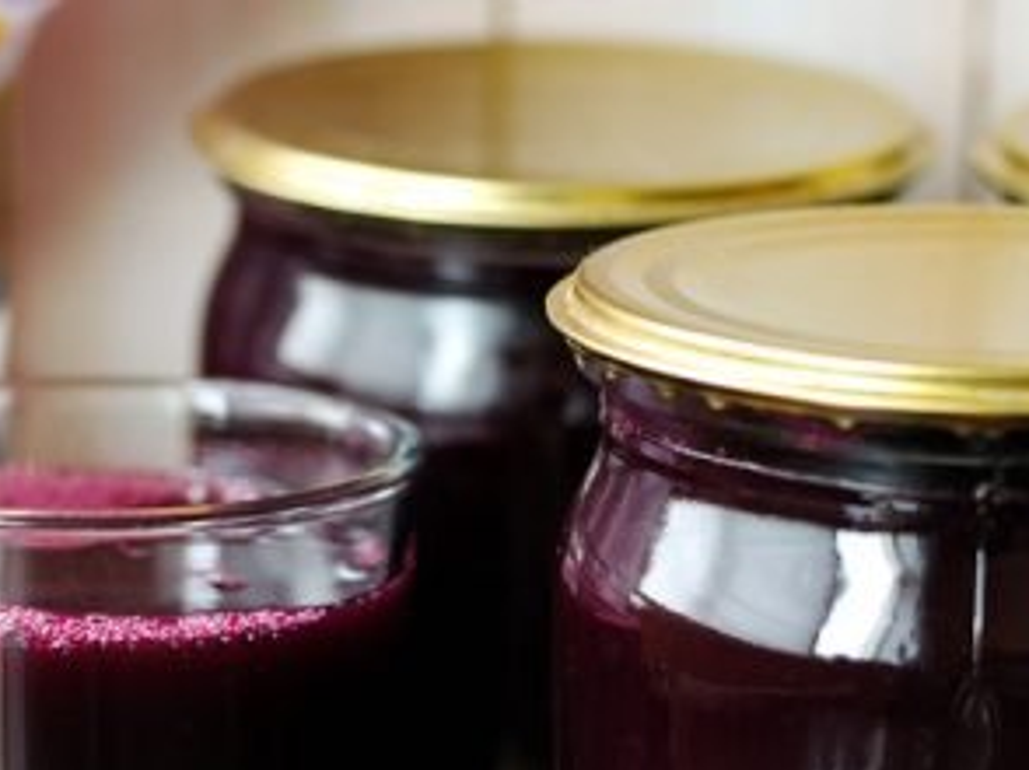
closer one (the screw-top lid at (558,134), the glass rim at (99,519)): glass rim
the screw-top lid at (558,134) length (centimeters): 9.0
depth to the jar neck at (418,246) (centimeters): 58.2
